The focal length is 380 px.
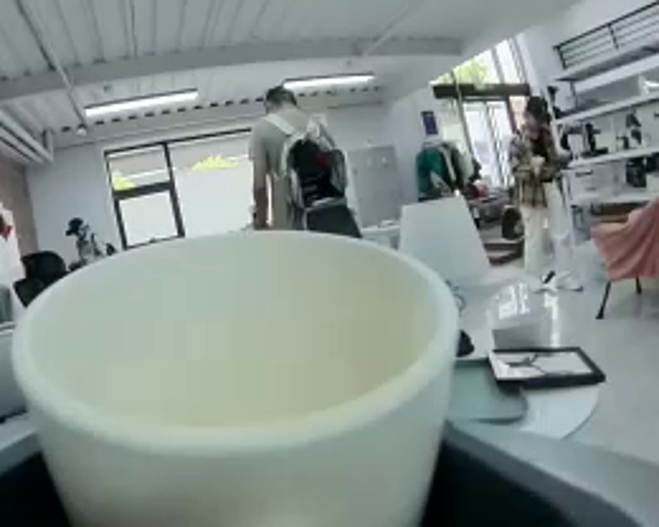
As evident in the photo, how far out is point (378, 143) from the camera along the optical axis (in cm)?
555.5

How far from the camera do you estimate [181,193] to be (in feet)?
15.078

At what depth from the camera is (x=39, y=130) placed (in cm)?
372.5

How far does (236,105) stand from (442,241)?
472.0 cm

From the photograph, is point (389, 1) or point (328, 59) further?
point (328, 59)

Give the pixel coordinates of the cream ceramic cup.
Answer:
(239, 404)

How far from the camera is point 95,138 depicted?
4.103m

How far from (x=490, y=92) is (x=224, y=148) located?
4.216 m

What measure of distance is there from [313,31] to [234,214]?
245.7 centimetres

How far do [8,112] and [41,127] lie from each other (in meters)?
0.718

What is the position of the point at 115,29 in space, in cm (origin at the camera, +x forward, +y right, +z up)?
(244.4, -166.3, 192.3)

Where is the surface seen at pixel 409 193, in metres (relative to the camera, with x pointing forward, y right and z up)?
(5.826, 1.220, 1.037)

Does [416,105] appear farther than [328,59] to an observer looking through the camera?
Yes

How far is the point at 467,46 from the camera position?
4554 millimetres

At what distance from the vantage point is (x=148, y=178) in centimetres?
442.1

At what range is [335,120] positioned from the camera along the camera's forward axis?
5.306m

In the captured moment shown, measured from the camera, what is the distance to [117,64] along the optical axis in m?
2.934

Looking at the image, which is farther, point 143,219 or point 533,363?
point 143,219
